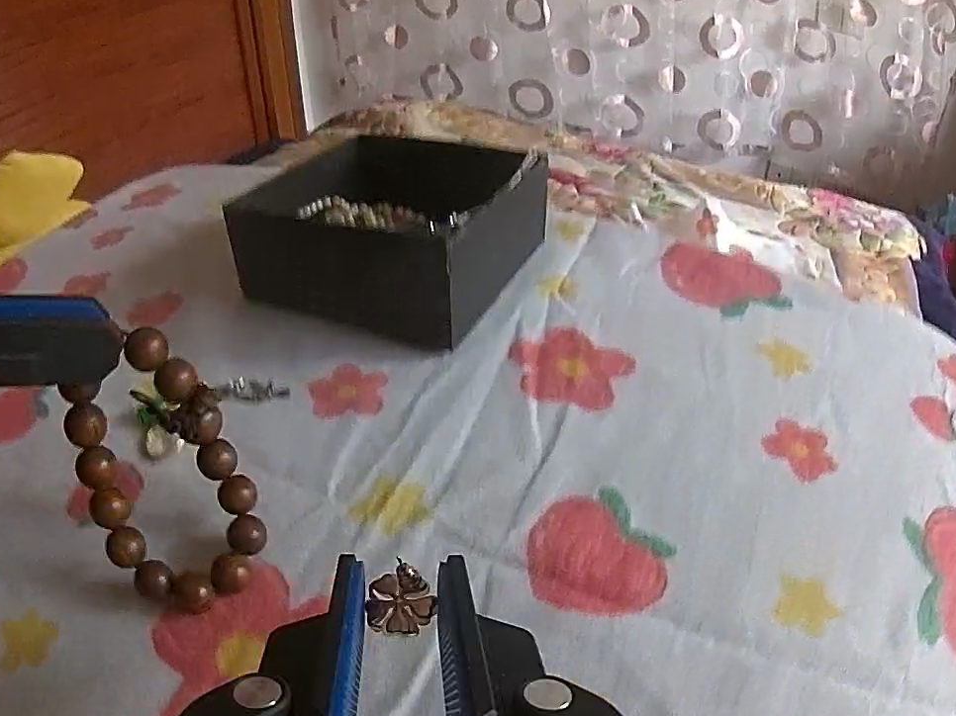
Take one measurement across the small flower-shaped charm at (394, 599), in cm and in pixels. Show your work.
Physical size ≈ 1.5 cm
Edges: (376, 577), (420, 631)
Size in the image = √((420 − 376)² + (631 − 577)²) = 70 px
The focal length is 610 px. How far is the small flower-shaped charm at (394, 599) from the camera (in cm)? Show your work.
Distance = focal length × physical size / size in the image = 610 × 1.5 / 70 = 13.1 cm
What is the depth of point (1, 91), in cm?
68.3
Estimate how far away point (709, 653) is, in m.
0.160
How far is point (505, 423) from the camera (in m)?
0.238
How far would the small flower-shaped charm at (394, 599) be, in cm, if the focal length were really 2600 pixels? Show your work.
Distance = focal length × physical size / size in the image = 2600 × 1.5 / 70 = 55.7 cm
